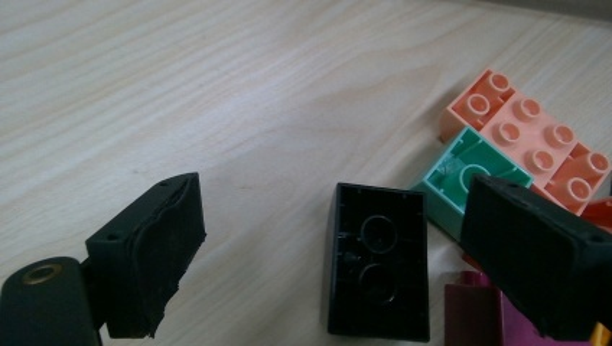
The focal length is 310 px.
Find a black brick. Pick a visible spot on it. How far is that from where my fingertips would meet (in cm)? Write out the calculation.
Where the fingertips would meet: at (332, 193), depth ≈ 11.4 cm
Black brick: at (377, 261), depth ≈ 10.3 cm
Ahead = object depth − fingertip depth = 10.3 − 11.4 = -1.1 cm
Right of the fingertips ≈ 1.4 cm
Down from the fingertips ≈ 2.2 cm
Straight-line distance = √(ahead² + right² + down²) = √((-1.1)² + 1.4² + 2.2²) = 2.8 cm
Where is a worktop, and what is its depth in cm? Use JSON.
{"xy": [217, 108], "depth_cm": 13.9}
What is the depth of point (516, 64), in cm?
16.2
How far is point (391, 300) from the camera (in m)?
0.10
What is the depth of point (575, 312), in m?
0.06
